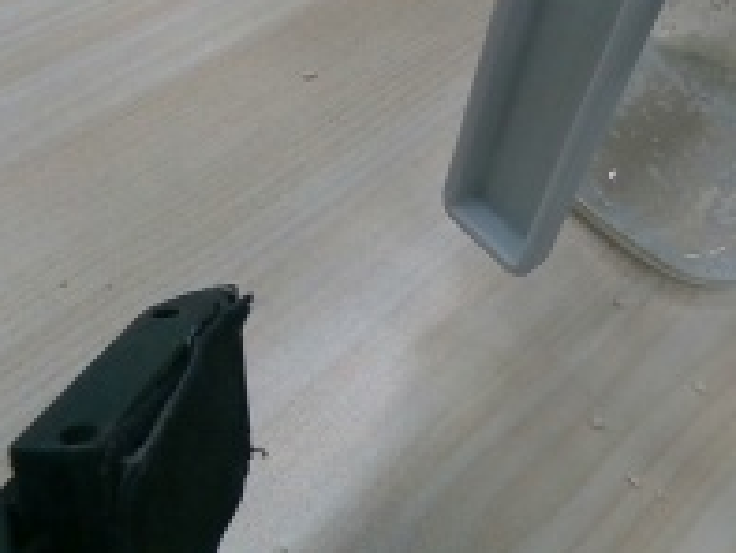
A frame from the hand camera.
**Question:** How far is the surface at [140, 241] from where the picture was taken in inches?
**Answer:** 6.7 inches

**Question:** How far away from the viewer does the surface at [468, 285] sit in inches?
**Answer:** 6.6 inches

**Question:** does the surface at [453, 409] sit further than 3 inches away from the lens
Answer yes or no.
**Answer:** yes

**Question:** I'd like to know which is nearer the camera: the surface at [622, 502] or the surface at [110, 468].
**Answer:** the surface at [110, 468]

